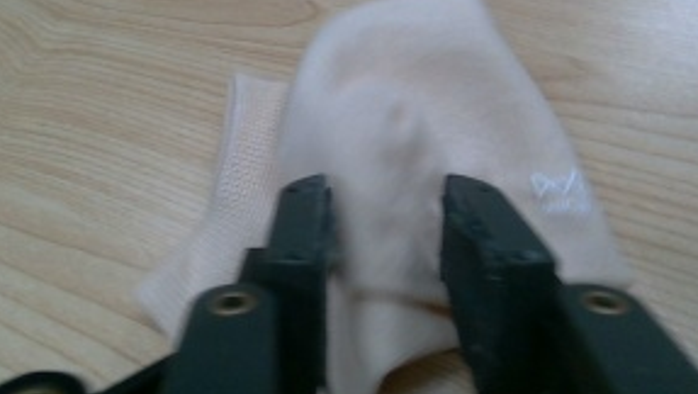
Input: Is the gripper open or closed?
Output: The gripper is open.
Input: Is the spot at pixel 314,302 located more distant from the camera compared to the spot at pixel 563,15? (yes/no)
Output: No
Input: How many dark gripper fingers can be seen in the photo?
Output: Two fingers
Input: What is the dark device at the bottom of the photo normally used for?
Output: Gripping and picking things up
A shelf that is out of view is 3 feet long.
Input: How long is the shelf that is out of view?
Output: The shelf is 3 feet long.
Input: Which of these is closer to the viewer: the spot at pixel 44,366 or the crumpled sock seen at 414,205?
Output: crumpled sock seen at 414,205
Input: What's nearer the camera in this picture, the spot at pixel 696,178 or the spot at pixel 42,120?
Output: spot at pixel 696,178
